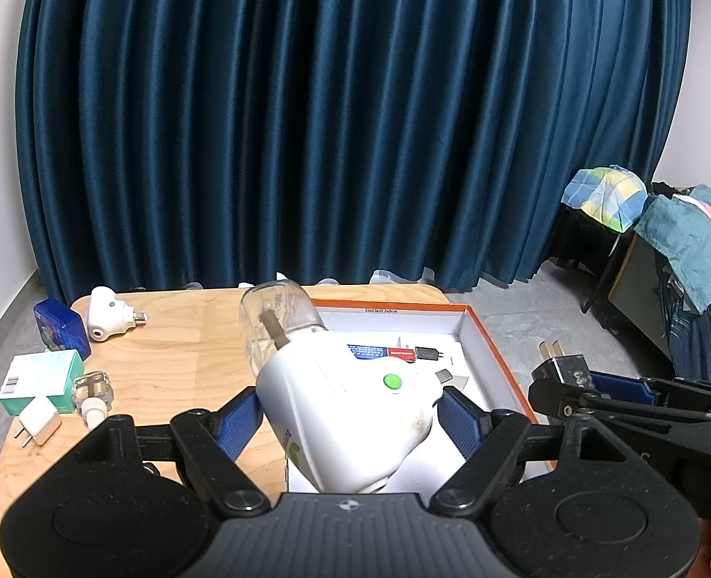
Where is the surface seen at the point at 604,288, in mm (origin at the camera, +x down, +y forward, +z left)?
(-19, 1286, -1081)

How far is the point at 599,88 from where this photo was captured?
1.146m

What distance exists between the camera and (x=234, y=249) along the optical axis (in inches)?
39.02

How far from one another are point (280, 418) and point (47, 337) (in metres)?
0.381

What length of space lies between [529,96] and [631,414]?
1260mm

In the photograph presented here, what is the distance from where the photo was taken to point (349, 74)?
85.7cm

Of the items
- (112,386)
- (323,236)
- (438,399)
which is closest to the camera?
(438,399)

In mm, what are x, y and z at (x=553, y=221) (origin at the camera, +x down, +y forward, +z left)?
(-287, 1307, -816)

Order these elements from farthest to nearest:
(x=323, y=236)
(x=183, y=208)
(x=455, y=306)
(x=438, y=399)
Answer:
(x=323, y=236) > (x=183, y=208) > (x=455, y=306) > (x=438, y=399)

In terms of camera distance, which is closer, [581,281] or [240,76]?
[240,76]

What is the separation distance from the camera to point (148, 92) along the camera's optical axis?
679mm

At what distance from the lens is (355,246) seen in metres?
1.108

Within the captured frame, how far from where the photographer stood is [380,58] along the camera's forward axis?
836 mm

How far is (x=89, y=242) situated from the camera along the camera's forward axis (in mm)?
835

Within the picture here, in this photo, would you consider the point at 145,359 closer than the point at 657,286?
Yes

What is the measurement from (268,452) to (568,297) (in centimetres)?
148.7

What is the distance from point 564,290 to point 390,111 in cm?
108.8

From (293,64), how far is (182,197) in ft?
1.535

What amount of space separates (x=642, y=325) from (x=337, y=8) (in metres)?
1.428

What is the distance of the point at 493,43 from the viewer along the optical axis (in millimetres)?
866

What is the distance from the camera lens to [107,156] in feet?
2.434

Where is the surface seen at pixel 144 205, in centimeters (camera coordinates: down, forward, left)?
(-23.1, 82.2, 56.1)

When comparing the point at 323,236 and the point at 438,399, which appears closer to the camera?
the point at 438,399
